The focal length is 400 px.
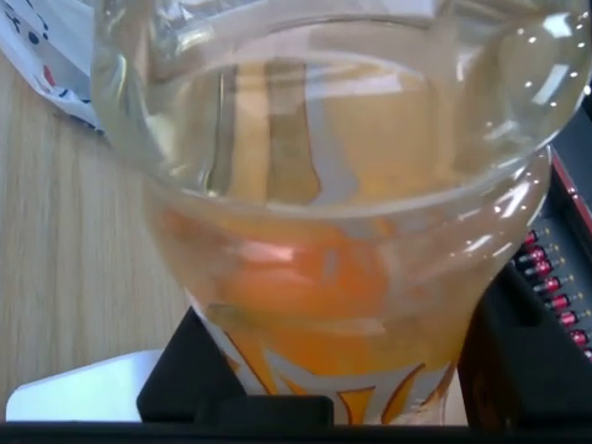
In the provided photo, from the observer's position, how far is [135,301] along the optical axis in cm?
24.5

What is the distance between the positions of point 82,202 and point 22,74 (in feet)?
0.23

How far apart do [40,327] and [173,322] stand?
0.09 meters

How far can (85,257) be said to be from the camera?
0.742 feet

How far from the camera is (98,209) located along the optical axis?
0.24m

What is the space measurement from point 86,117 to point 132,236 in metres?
0.07

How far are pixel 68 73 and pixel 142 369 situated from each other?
17.2 cm

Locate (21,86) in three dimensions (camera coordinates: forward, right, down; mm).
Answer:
(218, -142, -70)

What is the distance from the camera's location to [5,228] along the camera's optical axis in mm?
193

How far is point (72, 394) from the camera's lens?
148mm

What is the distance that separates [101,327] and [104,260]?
0.126 ft

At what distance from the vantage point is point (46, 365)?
18.5cm

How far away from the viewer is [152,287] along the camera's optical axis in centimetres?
26.1

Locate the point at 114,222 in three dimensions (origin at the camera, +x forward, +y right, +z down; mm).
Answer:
(252, -110, 0)

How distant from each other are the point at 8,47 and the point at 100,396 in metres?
0.18

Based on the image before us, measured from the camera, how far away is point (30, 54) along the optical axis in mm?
215

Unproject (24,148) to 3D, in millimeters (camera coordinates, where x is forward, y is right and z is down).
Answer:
(213, -138, -37)

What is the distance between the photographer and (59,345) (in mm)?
194
